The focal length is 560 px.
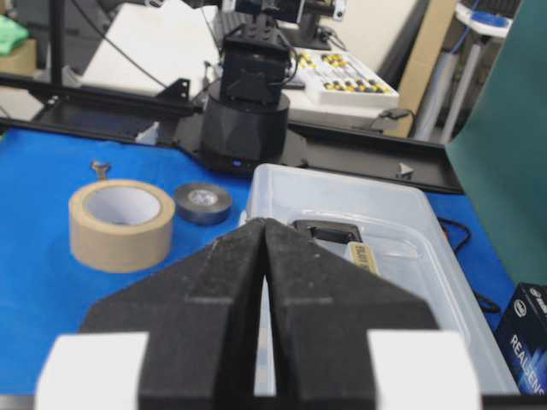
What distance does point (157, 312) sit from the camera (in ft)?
0.282

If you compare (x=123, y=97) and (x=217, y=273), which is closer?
(x=217, y=273)

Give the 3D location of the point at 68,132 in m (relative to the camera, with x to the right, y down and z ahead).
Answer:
(-0.293, -0.117, 0.809)

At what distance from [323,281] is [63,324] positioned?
1.475 feet

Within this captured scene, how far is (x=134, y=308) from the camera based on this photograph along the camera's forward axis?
0.087 meters

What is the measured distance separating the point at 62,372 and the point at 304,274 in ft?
0.150

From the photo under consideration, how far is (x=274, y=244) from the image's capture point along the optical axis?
126 millimetres

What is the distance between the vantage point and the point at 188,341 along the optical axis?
0.080 metres

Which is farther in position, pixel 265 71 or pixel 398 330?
pixel 265 71

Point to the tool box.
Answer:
[367, 214]

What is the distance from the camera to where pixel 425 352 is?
3.09 inches

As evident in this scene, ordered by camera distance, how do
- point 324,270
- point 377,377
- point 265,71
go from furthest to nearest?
point 265,71 > point 324,270 > point 377,377

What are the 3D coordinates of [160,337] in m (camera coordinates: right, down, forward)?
(-0.016, 0.018, 0.080)

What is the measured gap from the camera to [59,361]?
7.8 cm

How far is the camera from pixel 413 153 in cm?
98.4

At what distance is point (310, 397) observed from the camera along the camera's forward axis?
72mm

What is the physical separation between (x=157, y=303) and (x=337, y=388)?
32 millimetres
